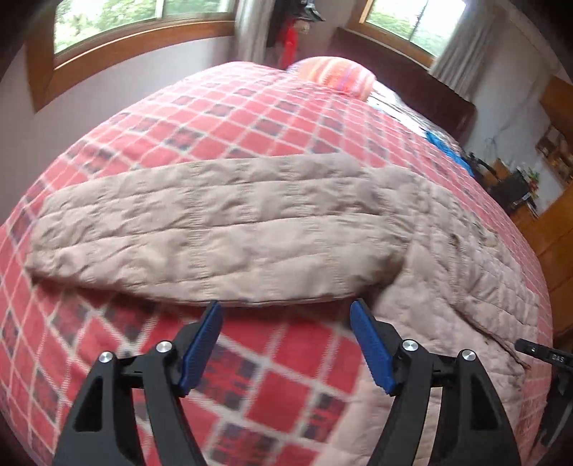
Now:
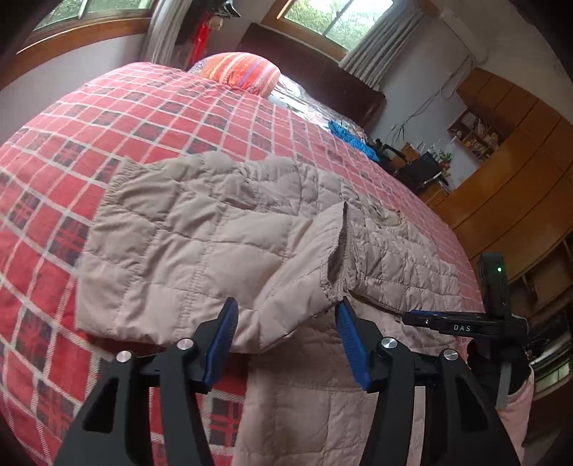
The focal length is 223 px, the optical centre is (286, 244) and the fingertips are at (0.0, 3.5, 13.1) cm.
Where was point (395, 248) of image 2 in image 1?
[492, 269]
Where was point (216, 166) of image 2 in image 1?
[345, 169]
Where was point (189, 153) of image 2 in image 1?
[314, 153]
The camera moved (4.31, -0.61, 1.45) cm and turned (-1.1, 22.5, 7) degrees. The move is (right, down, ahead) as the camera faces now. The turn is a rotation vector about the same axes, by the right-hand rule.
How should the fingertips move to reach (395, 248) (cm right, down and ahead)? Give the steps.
Same point in image 1: (492, 269)
Lens distortion: too large to triangulate
Depth by eye ≈ 32.0 cm
Right of the camera ≈ 17.0 cm
Down from the camera ≈ 0.7 cm
Offset = (right, down, depth) − fingertips = (17.0, 0.7, 32.0) − (0.0, 3.5, 13.1) = (17.0, -2.8, 18.9) cm
If I closed now, would that point be between the fingertips? no
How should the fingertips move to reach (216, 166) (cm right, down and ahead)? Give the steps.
Same point in image 1: (345, 169)
Lens distortion: too large to triangulate
Depth by eye ≈ 26.7 cm
Right of the camera ≈ -9.1 cm
Down from the camera ≈ -10.1 cm
Offset = (right, down, depth) − fingertips = (-9.1, -10.1, 26.7) − (0.0, 3.5, 13.1) = (-9.1, -13.6, 13.6) cm
If I closed now, would that point be between the fingertips? no
